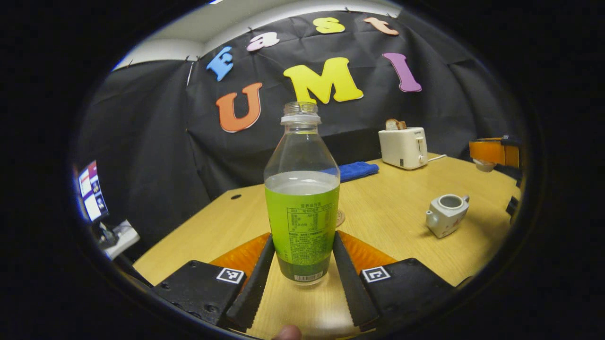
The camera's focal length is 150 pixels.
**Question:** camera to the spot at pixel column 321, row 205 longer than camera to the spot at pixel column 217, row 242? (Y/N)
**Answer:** N

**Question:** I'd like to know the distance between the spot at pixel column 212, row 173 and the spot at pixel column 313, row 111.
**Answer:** 855mm

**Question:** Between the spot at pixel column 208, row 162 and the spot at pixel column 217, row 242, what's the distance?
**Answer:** 644mm

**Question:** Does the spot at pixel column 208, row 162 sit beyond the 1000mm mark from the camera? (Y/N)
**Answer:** N

